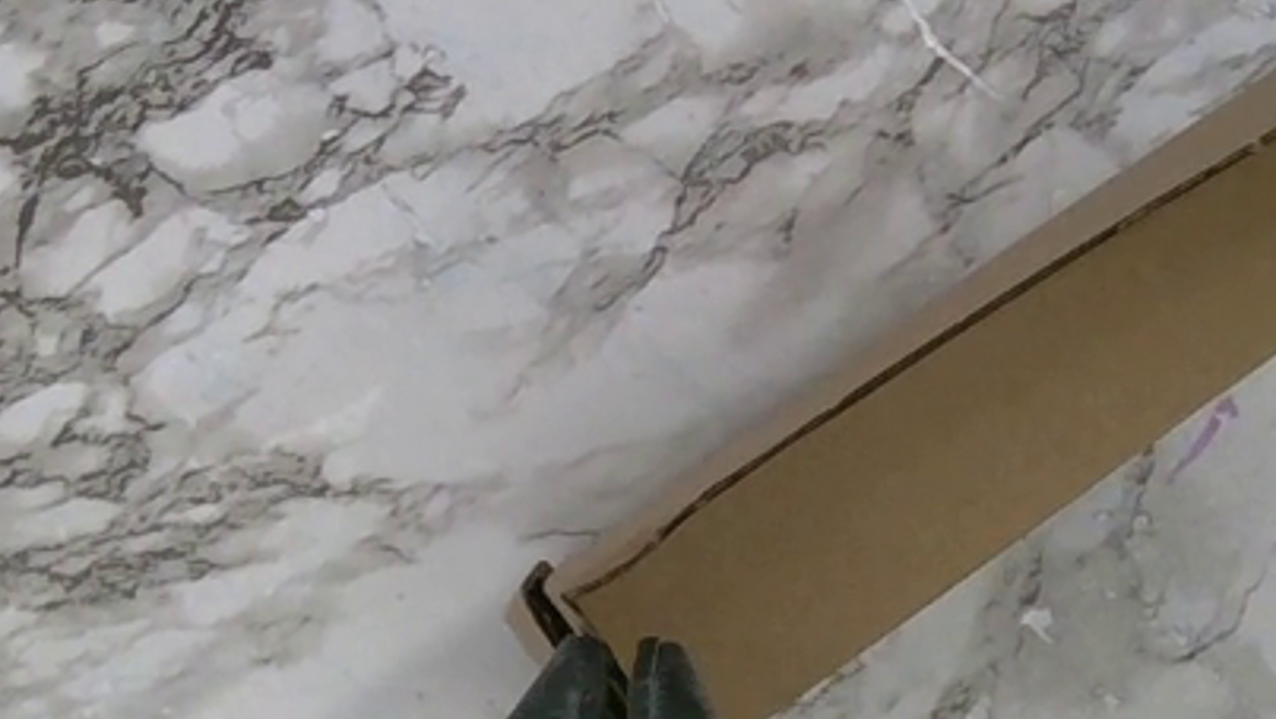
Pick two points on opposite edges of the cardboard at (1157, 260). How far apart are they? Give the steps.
Actual span: about 3.5 cm
Endpoints: (1106, 186), (1238, 379)
Span in the image = sqrt((1238 - 1106)^2 + (379 - 186)^2) = 234 px
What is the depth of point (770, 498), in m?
0.176
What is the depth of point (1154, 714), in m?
0.334
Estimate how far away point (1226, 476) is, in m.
0.335
